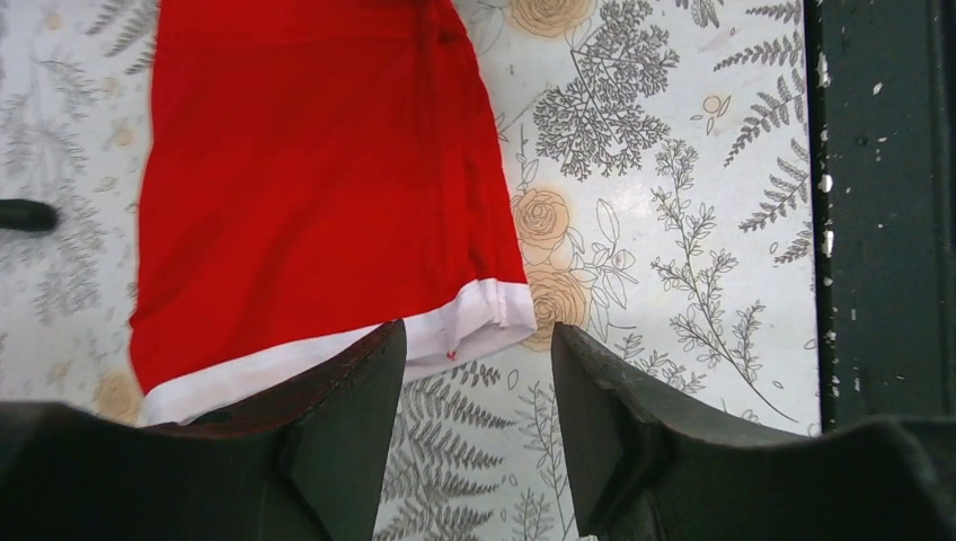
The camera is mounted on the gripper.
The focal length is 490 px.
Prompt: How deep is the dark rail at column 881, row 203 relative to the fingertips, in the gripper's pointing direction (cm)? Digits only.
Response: 6.9

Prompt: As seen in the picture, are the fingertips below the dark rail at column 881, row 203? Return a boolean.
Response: True

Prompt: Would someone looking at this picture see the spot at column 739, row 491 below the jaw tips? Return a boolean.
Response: True

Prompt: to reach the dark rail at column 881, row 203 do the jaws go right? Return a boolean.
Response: True

